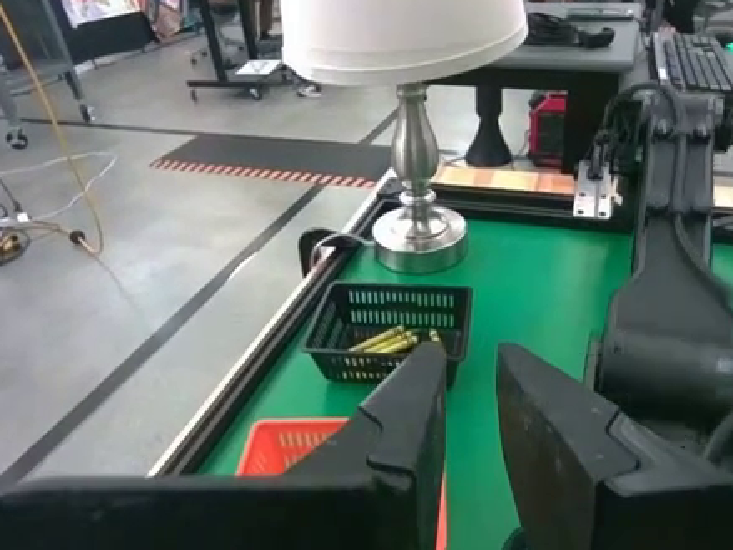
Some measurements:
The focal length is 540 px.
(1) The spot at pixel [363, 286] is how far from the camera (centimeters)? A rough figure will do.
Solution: Roughly 59 centimetres
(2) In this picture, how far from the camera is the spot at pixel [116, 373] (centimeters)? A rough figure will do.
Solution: Roughly 188 centimetres
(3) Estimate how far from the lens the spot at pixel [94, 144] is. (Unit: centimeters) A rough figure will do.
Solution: Roughly 371 centimetres
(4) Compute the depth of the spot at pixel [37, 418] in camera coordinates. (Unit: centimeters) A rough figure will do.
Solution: Roughly 176 centimetres
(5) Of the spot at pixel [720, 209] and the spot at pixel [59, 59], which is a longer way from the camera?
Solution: The spot at pixel [59, 59]
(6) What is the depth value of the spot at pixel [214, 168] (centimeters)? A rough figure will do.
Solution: Roughly 322 centimetres
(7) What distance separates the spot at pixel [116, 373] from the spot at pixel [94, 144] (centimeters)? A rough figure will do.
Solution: Roughly 237 centimetres
